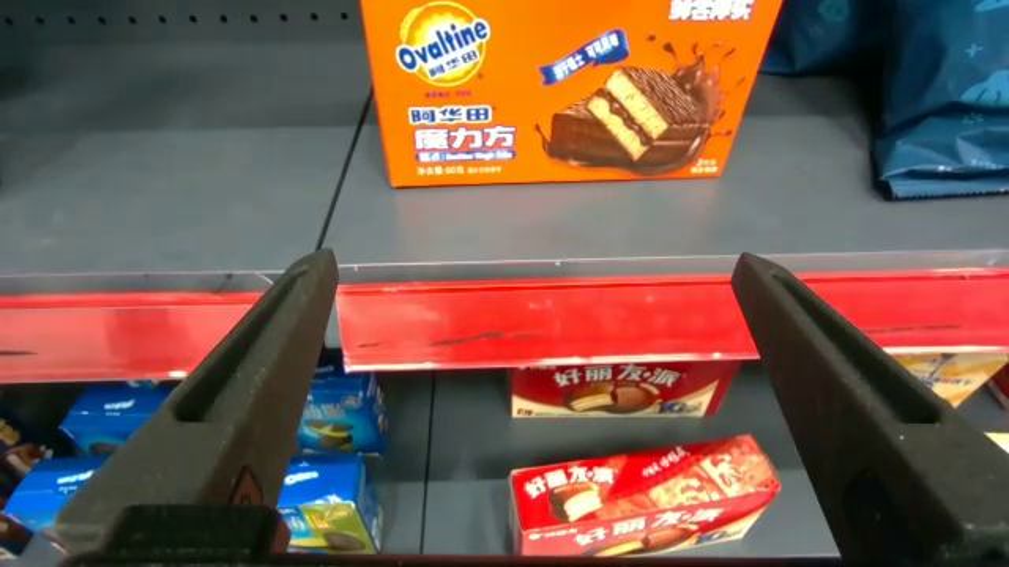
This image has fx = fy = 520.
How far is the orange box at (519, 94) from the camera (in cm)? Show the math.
True size ~ 16.8 cm
Edge pixels: (374, 94), (749, 94)
Size in the image = 749 - 374 = 375 px
Distance from the camera = focal length * true size / size in the image = 520 * 16.8 / 375 = 23.3 cm
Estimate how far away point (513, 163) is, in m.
0.250
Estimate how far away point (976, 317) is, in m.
0.221
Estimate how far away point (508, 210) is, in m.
0.245
